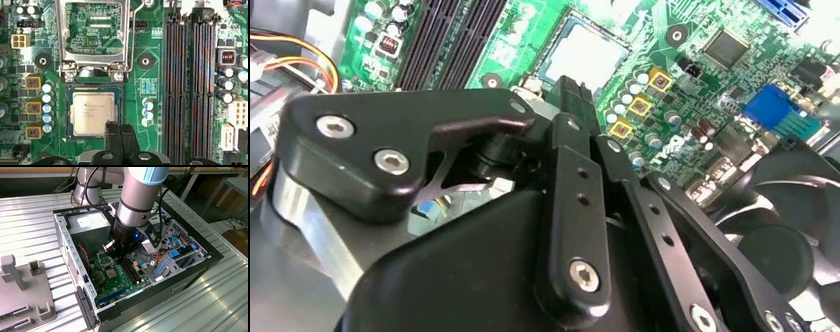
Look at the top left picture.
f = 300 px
**Question:** I'm wondering whether the cpu at <93, 115> is less wide than 2.6 in. (Y/N)
**Answer:** Y

